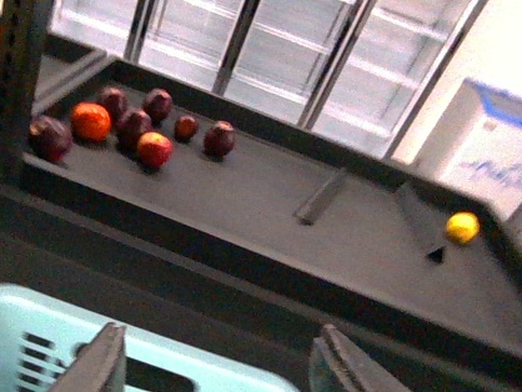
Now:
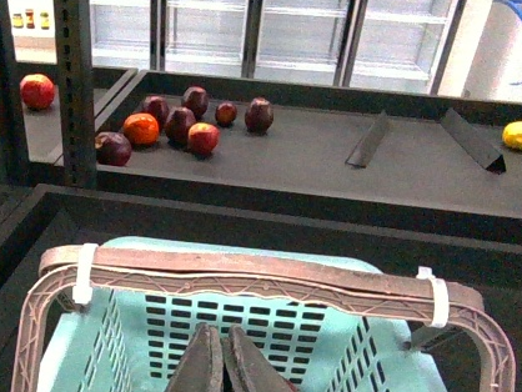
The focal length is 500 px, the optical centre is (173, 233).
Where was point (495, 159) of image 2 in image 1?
[436, 248]
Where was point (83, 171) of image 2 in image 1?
[4, 162]
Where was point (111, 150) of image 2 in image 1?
[48, 140]
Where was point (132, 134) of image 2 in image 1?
[80, 125]
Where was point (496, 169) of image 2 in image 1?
[435, 258]
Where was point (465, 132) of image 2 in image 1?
[414, 211]
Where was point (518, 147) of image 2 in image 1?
[459, 240]
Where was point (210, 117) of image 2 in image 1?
[169, 127]
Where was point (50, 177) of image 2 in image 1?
out of view
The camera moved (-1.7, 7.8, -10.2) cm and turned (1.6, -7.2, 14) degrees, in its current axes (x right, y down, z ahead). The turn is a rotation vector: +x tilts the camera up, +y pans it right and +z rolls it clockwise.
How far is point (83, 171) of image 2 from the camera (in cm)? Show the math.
Same point in image 1: (4, 162)
Lens distortion: small
Corrected for the turn = (4, 162) rotated by (-1.6, 7.2, -14) degrees = (61, 212)
Parallax in y = 212 - 171 = 41 px
Pixels from centre = 212 - 233 = -21 px
Depth = (focal length * move down - pixels from centre * move ahead) / parallax = (500 * 7.8 - (-21) * (-10.2)) / 41 = (3900 - 214.2) / 41 = 3685.8 / 41 = 89.9 cm
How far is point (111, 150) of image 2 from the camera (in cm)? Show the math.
Same point in image 1: (48, 140)
Lens distortion: small
Corrected for the turn = (48, 140) rotated by (-1.6, 7.2, -14) degrees = (96, 181)
Parallax in y = 181 - 150 = 31 px
Pixels from centre = 181 - 233 = -52 px
Depth = (focal length * move down - pixels from centre * move ahead) / parallax = (500 * 7.8 - (-52) * (-10.2)) / 31 = (3900 - 530.4) / 31 = 3369.6 / 31 = 108.7 cm
